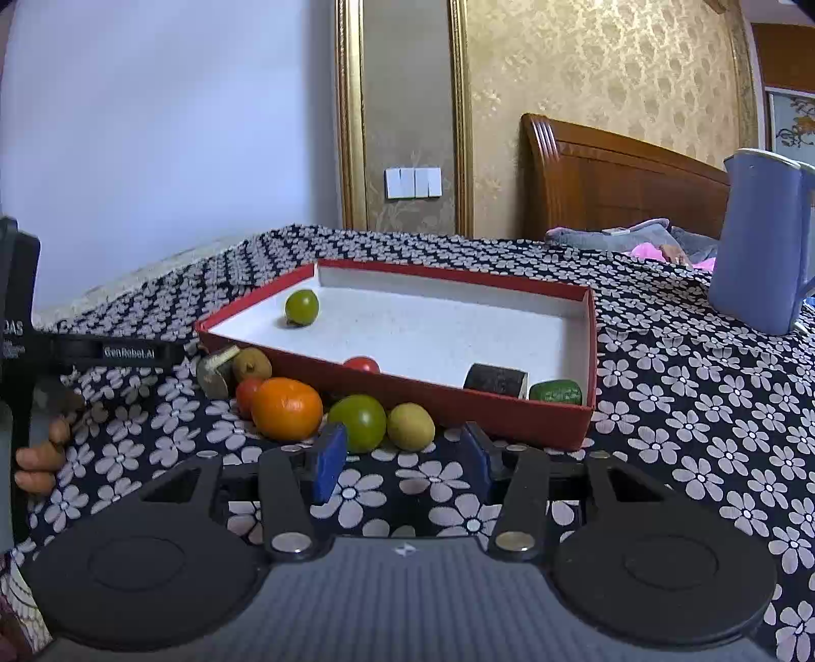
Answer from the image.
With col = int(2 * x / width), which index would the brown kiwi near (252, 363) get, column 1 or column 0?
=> column 0
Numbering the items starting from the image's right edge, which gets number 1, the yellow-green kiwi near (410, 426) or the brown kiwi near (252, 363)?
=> the yellow-green kiwi
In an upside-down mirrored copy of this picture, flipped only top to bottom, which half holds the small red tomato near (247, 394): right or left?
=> left
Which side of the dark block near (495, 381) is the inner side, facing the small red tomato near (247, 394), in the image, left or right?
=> left
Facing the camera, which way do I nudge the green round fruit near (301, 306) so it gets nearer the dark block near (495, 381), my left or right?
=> left
